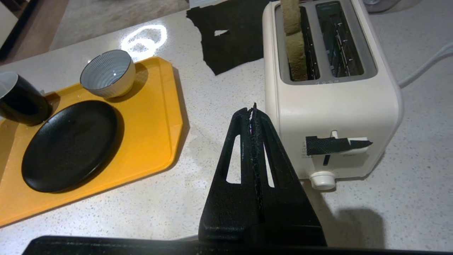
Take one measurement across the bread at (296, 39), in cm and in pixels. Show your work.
True span ≈ 1.8 cm
Endpoints: (285, 41), (303, 39)
Span in the image = √((303 − 285)² + (41 − 39)²) = 18 px
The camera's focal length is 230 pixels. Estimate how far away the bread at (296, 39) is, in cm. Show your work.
Distance from the camera = focal length × true span / span in the image = 230 × 1.8 / 18 = 23.0 cm
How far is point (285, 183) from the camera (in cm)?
8.5
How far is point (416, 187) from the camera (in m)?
0.31
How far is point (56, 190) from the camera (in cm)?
40.4
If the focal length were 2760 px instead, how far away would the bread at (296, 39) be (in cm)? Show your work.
Distance from the camera = focal length × true span / span in the image = 2760 × 1.8 / 18 = 276.0 cm
